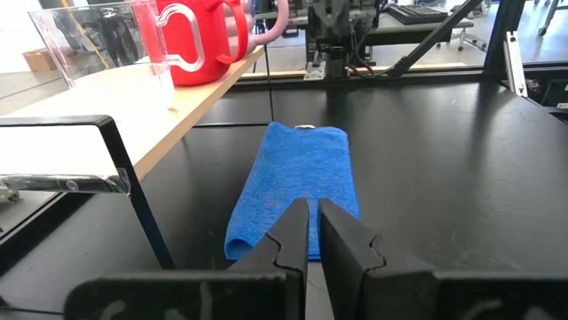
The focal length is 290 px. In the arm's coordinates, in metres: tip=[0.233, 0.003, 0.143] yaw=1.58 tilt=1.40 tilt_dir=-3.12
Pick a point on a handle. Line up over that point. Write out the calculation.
Handle: at (174, 59)
Spot straight below the gripper: below the image
Error right in the image ≈ -0.089 m
Error up in the image ≈ 0.134 m
Image right, in the arm's axes = (cos(yaw), sin(yaw)) = (cos(1.58), sin(1.58)) = (-0.009, 1.000)
Image up, in the arm's axes = (-sin(yaw), cos(yaw)) = (-1.000, -0.009)
Move = error right · image right + error up · image up = -0.089 · (-0.009, 1.000) + 0.134 · (-1.000, -0.009) = (-0.133, -0.090) m
Goal = tip + move = (0.233, 0.003) + (-0.133, -0.090) = (0.100, -0.087) m
Length of the move = √((-0.133)² + (-0.090)²) = 0.161 m
Lined up to begin with (within 0.02 m)? 0.161 ≥ 0.02, so no
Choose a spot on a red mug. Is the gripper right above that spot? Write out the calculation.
Red mug: at (193, 29)
Spot straight below the gripper: below the image
Error right in the image ≈ -0.072 m
Error up in the image ≈ 0.138 m
Image right, in the arm's axes = (cos(yaw), sin(yaw)) = (cos(1.58), sin(1.58)) = (-0.009, 1.000)
Image up, in the arm's axes = (-sin(yaw), cos(yaw)) = (-1.000, -0.009)
Move = error right · image right + error up · image up = -0.072 · (-0.009, 1.000) + 0.138 · (-1.000, -0.009) = (-0.137, -0.073) m
Goal = tip + move = (0.233, 0.003) + (-0.137, -0.073) = (0.096, -0.070) m
Length of the move = √((-0.137)² + (-0.073)²) = 0.155 m
Lined up (within 0.02 m)? 0.155 ≥ 0.02, so no
